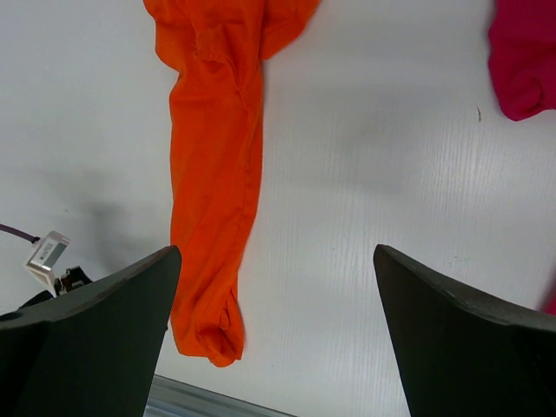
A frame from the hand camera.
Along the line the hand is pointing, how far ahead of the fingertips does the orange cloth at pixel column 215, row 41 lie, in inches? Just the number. 9.9
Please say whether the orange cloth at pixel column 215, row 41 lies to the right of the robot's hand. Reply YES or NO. NO.
